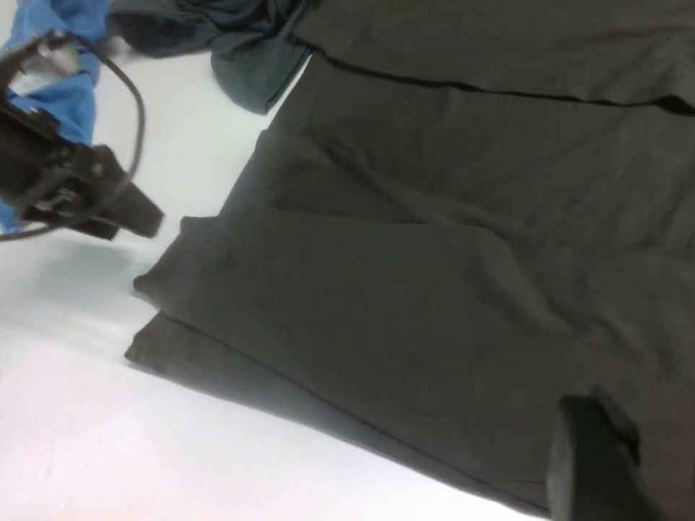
**What depth would a depth sensor at the camera report for the shirt at (509, 218)? Measure in millimetres. Answer in JSON.**
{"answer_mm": 477}

**Distance from camera to point (470, 497): does it exceed 200 millimeters? Answer in JSON.**
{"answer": true}

**How far does point (352, 137) sit from the shirt at (509, 218)? Measure in millimetres. Answer in JSON.**
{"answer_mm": 171}

**How far away from the viewer does point (153, 337) sit? Measure in millimetres. Answer in JSON.**
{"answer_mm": 540}

**Depth-wise, point (485, 63) or point (549, 405): which comes first? Answer in JSON.**
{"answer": "point (549, 405)"}

**Point (352, 137) is how far from the camera? Measure in millimetres. Answer in JSON.**
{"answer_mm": 578}

